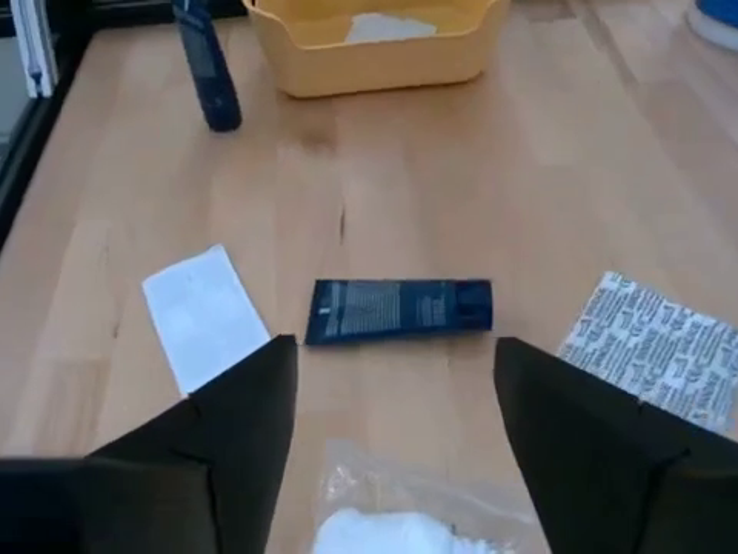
Q: The printed bandage packet at pixel (661, 351) closer than 50 centimeters to the fingertips? Answer yes or no.
A: yes
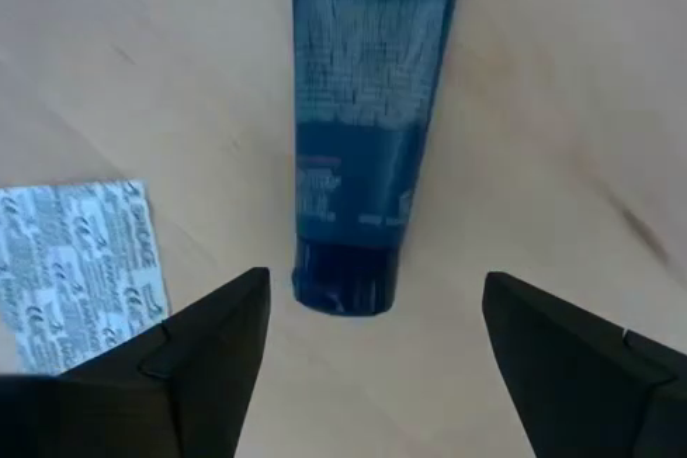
Q: The dark blue tube at pixel (373, 0) closer than 15 centimeters to the fingertips? Answer yes or no.
A: yes
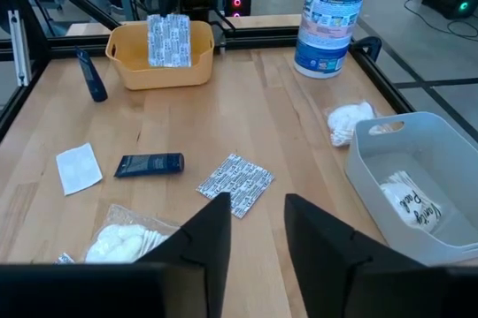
Q: The grey-white plastic bin at pixel (425, 149) closer than 32 centimeters to the fingertips? Answer yes or no.
A: no
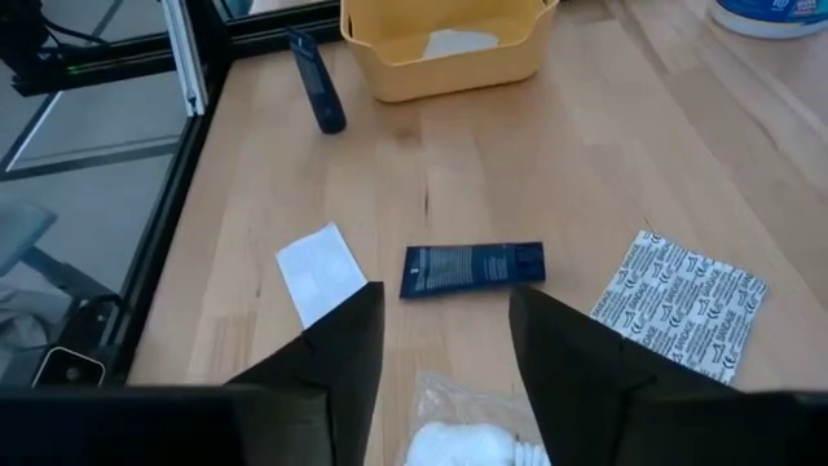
Q: The printed bandage packet at pixel (679, 302) closer than 40 centimeters to the fingertips? Answer yes or no.
A: yes
